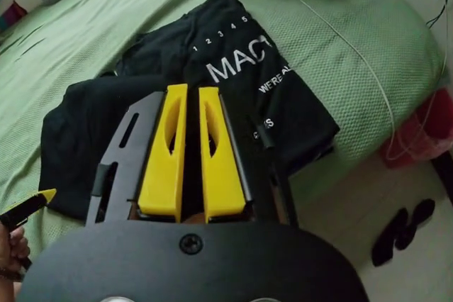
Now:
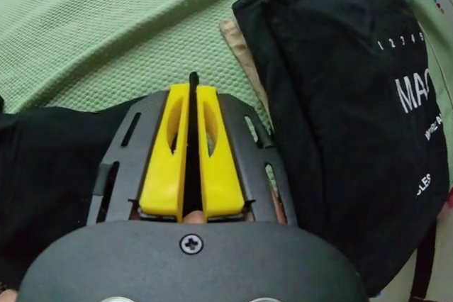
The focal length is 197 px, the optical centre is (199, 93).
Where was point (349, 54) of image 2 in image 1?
[163, 67]
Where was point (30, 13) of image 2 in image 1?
[31, 99]
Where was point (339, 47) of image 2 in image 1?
[156, 67]
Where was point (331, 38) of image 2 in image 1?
[152, 64]
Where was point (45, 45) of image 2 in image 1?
[43, 115]
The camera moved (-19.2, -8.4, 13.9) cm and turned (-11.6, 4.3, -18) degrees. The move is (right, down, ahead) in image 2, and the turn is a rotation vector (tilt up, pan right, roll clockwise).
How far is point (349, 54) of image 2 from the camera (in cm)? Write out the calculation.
Same point in image 1: (163, 67)
Lens distortion: too large to triangulate
Depth: about 14.8 cm
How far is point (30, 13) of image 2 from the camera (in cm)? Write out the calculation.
Same point in image 1: (31, 99)
Lens distortion: too large to triangulate
Depth: about 26.6 cm
